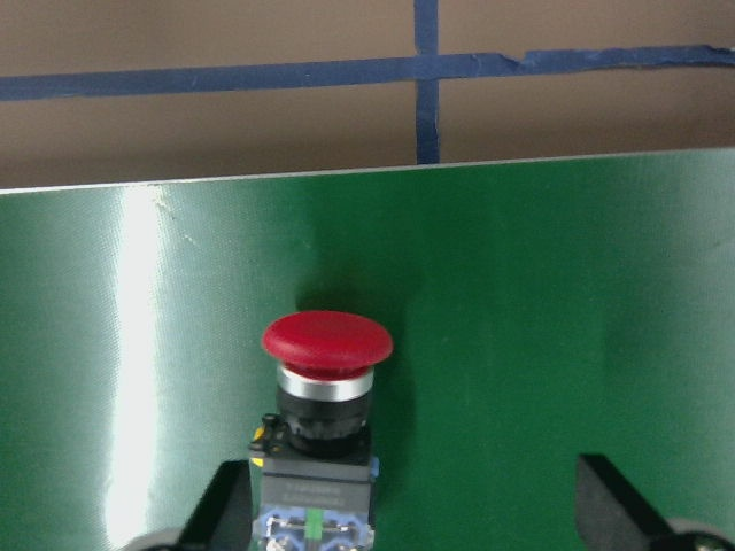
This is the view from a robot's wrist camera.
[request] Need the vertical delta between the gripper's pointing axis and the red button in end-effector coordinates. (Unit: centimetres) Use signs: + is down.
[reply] -3.8
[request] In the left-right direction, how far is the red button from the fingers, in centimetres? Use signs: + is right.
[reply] -2.5
